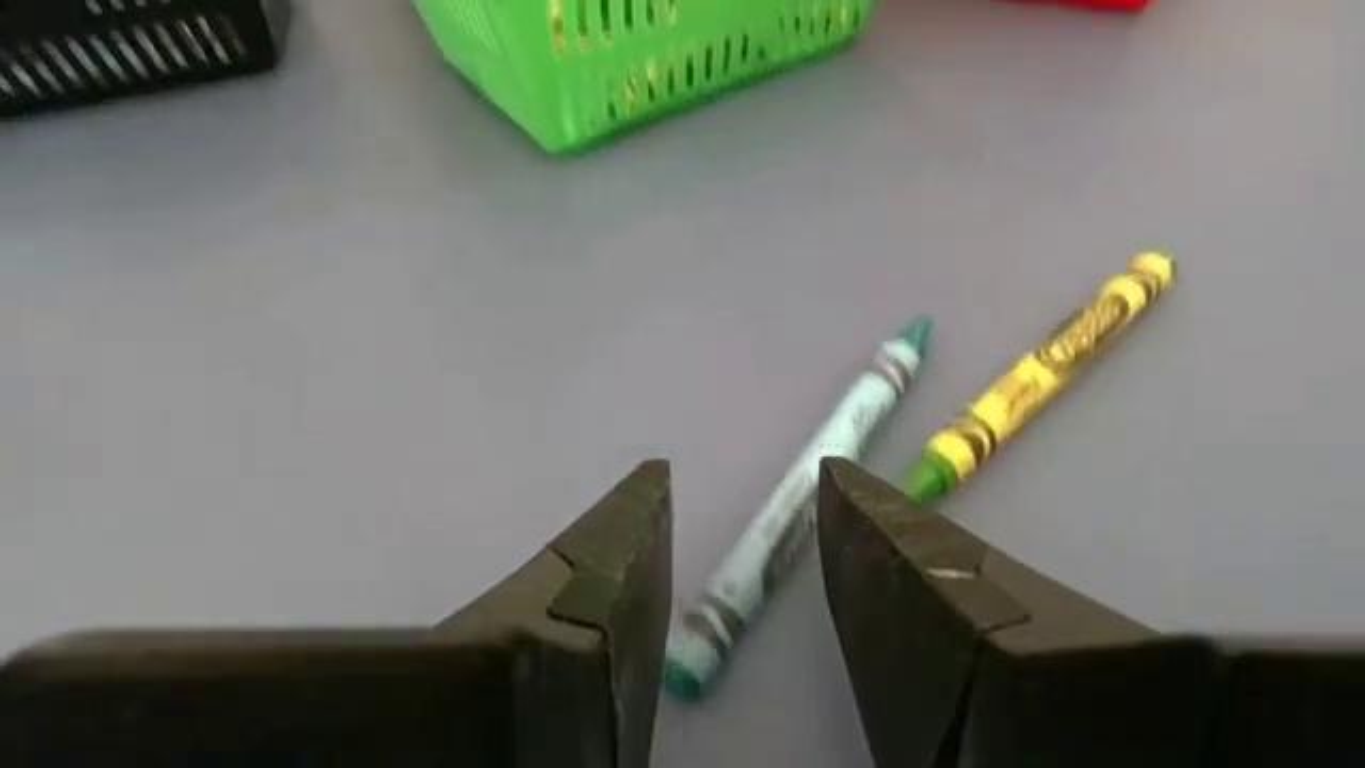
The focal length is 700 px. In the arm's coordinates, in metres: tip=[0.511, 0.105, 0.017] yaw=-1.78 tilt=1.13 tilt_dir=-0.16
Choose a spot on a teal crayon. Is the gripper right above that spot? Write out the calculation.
Teal crayon: at (794, 513)
Where the gripper would land: (751, 546)
Gap right in the picture ≈ 0.008 m
Gap up in the picture ≈ 0.006 m
Picture right, in the arm's axes = (cos(yaw), sin(yaw)) = (cos(-1.78), sin(-1.78)) = (-0.208, -0.978)
Picture up, in the arm's axes = (-sin(yaw), cos(yaw)) = (0.978, -0.208)
Move = gap right * picture right + gap up * picture up = 0.008 * (-0.208, -0.978) + 0.006 * (0.978, -0.208) = (0.004, -0.009) m
Target = tip + move = (0.511, 0.105) + (0.004, -0.009) = (0.515, 0.096) m
Distance to move = sqrt(0.004^2 + (-0.009)^2) = 0.010 m
Lined up (within 0.02 m)? 0.010 < 0.02, so yes
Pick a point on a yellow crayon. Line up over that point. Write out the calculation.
Yellow crayon: at (1048, 368)
Where the gripper would land: (751, 546)
Gap right in the picture ≈ 0.059 m
Gap up in the picture ≈ 0.033 m
Picture right, in the arm's axes = (cos(yaw), sin(yaw)) = (cos(-1.78), sin(-1.78)) = (-0.208, -0.978)
Picture up, in the arm's axes = (-sin(yaw), cos(yaw)) = (0.978, -0.208)
Move = gap right * picture right + gap up * picture up = 0.059 * (-0.208, -0.978) + 0.033 * (0.978, -0.208) = (0.020, -0.065) m
Target = tip + move = (0.511, 0.105) + (0.020, -0.065) = (0.531, 0.040) m
Distance to move = sqrt(0.020^2 + (-0.065)^2) = 0.068 m
Lined up before the move (within 0.02 m)? 0.068 >= 0.02, so no
